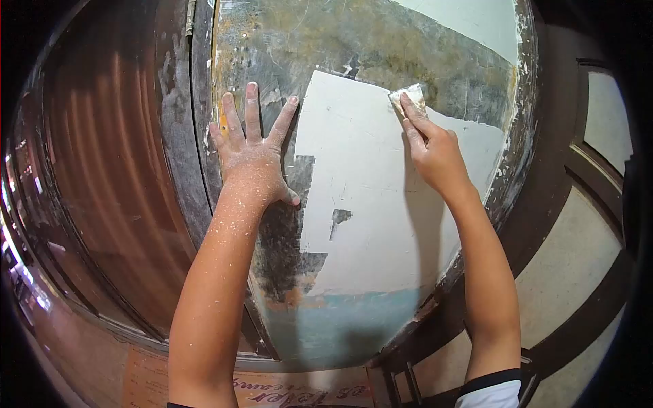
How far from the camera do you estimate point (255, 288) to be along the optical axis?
1.577ft

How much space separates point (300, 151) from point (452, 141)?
222 mm

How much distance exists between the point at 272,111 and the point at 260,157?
0.07 metres

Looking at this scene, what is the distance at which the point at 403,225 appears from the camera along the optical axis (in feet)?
1.35

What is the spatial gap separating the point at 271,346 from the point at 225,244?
0.79m

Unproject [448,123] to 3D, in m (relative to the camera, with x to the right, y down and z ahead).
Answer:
(0.226, -0.146, 0.290)

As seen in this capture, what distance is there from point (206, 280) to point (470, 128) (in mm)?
470

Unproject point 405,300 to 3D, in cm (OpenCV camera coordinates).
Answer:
(29.3, 31.5, 61.3)

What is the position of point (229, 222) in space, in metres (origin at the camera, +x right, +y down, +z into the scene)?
(-0.090, 0.015, 0.198)

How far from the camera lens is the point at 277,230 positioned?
384 mm

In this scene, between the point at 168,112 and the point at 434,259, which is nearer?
the point at 168,112

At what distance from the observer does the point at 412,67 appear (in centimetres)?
23.7

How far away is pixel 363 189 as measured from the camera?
1.156 feet

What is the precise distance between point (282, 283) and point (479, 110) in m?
0.57

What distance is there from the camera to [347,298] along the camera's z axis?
54.9 centimetres

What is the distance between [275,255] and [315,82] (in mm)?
331

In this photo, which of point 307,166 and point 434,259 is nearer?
point 307,166

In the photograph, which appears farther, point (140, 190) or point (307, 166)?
point (140, 190)

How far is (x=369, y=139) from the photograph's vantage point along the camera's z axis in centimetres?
30.1

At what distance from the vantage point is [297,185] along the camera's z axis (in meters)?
0.34

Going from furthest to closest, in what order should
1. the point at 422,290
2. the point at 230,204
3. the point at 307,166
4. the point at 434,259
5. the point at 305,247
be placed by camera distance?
the point at 422,290, the point at 434,259, the point at 305,247, the point at 307,166, the point at 230,204

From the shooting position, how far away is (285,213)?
364 millimetres

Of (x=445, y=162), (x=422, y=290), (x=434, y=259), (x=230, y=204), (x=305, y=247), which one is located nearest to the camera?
(x=230, y=204)
